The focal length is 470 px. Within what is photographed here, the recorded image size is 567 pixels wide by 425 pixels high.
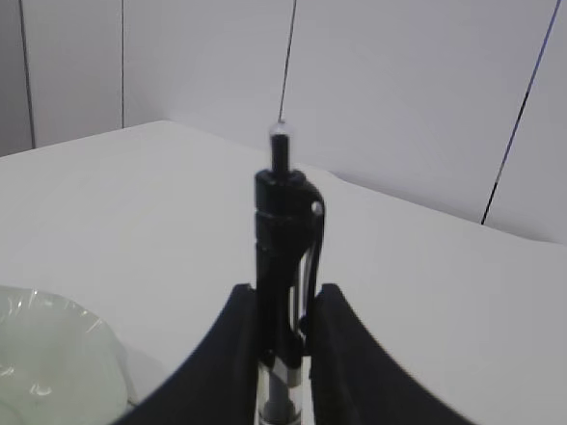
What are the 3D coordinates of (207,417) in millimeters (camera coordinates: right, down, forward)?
(-10, 28, 66)

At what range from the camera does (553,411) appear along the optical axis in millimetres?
418

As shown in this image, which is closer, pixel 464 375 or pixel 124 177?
pixel 464 375

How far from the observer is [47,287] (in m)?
0.48

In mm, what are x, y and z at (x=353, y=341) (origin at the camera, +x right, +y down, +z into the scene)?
(13, 24, 88)

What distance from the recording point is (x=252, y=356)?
0.299 ft

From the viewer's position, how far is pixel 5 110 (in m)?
1.20

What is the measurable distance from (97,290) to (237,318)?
0.43 meters

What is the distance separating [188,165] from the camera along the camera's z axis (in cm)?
82.3

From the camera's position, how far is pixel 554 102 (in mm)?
665

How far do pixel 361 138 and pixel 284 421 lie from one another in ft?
2.43

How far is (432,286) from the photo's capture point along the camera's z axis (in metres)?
0.57

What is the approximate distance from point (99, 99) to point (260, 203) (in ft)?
3.73

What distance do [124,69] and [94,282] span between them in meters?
0.69

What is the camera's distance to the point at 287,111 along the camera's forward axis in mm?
884

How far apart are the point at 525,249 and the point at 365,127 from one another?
31.5cm

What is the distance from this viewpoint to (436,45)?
0.72m

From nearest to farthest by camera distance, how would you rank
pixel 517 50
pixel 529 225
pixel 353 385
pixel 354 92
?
pixel 353 385, pixel 517 50, pixel 529 225, pixel 354 92

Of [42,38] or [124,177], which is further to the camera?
[42,38]

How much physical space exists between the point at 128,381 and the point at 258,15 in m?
0.67

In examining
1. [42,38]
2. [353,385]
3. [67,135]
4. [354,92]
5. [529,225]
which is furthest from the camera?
[67,135]

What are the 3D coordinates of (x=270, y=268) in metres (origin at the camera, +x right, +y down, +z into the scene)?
(-0.003, 0.013, 0.109)

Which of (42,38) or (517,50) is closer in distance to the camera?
(517,50)
